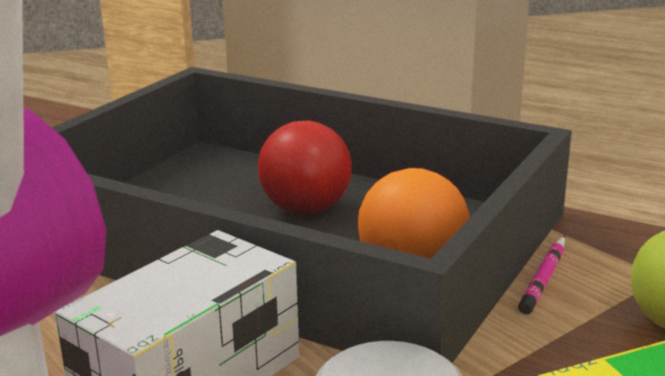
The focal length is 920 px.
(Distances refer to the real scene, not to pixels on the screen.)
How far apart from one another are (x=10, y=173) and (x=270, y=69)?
212.3 cm

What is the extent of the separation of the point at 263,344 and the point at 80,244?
8.12 inches

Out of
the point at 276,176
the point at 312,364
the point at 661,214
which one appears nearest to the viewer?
the point at 312,364

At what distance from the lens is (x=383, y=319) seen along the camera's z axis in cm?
56.4

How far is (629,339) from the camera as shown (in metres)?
0.598

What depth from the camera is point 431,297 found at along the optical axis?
0.539m

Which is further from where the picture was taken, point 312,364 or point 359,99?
point 359,99

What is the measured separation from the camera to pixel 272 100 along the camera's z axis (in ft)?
2.801

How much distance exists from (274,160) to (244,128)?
0.165m

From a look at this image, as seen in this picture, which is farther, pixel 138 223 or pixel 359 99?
pixel 359 99

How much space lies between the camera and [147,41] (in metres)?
2.285

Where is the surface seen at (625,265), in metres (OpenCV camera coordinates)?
(0.219, 0.058, 0.685)

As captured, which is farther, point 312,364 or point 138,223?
point 138,223

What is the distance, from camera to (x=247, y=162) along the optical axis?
2.845 feet

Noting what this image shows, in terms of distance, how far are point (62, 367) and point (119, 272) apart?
0.351 ft

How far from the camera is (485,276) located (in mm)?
602

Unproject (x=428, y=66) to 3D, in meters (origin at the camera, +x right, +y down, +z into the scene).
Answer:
(0.230, -0.292, 2.198)

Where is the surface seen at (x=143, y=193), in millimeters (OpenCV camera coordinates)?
(-131, 4, 636)

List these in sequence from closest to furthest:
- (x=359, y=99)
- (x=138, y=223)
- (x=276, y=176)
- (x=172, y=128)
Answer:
(x=138, y=223) < (x=276, y=176) < (x=359, y=99) < (x=172, y=128)

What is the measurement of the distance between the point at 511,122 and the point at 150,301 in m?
0.363

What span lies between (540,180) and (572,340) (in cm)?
13.3

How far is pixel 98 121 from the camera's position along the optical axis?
30.87 inches

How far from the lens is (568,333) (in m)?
0.606
